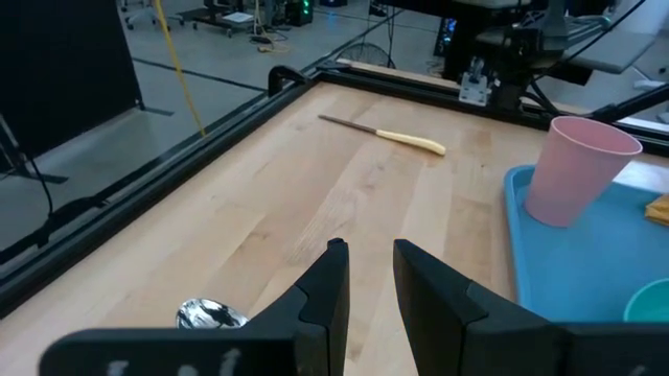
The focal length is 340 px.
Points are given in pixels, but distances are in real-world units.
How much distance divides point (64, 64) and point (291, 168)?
2.028 metres

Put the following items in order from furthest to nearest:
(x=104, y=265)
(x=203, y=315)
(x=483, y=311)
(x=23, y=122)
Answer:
(x=23, y=122) → (x=104, y=265) → (x=203, y=315) → (x=483, y=311)

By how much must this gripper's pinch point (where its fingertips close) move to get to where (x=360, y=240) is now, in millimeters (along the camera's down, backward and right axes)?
(32, -241, 13)

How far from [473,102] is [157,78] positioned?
115.41 inches

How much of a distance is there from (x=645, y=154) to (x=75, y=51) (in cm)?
240.3

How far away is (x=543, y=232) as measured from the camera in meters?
0.381

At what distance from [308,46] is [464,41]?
322.6 cm

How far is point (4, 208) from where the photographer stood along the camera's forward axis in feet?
4.923

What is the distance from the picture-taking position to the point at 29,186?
1638 millimetres

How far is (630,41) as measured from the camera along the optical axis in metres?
1.036

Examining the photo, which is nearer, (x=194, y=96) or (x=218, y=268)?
(x=218, y=268)

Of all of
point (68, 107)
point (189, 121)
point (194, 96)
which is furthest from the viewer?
point (194, 96)

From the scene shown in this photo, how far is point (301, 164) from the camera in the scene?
0.454 metres

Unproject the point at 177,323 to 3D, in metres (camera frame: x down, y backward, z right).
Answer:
(0.094, -0.241, -0.115)

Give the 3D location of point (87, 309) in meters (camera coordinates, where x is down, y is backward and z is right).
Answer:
(0.093, -0.262, -0.196)

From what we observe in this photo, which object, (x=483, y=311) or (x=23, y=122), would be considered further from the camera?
(x=23, y=122)

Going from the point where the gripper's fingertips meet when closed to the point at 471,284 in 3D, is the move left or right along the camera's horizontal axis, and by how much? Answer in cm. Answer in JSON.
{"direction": "right", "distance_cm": 1.9}

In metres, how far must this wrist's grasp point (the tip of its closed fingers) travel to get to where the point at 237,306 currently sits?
0.205

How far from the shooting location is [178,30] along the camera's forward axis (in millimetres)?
3961

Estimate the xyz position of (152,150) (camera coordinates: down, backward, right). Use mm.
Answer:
(-237, -1973, -1085)

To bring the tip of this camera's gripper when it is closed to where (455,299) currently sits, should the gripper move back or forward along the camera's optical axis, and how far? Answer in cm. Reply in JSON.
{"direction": "back", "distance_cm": 4.3}

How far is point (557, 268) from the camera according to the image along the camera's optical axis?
0.339 metres

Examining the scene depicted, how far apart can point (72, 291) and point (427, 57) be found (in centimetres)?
366.9

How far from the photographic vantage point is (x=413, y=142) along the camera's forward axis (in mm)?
512

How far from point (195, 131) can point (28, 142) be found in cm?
83.1

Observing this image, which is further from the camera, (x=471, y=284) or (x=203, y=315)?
(x=203, y=315)

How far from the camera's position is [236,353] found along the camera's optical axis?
0.036 metres
